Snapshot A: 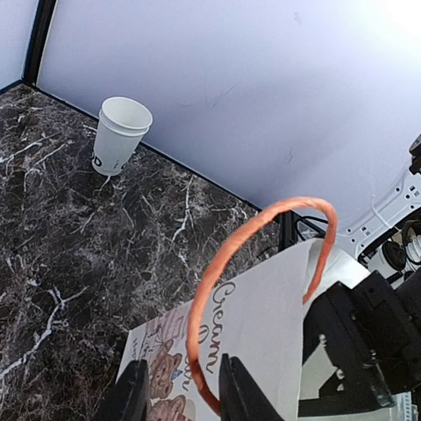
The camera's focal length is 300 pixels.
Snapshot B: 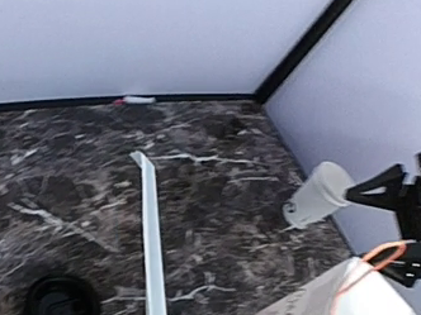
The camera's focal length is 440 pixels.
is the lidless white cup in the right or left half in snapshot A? Left.
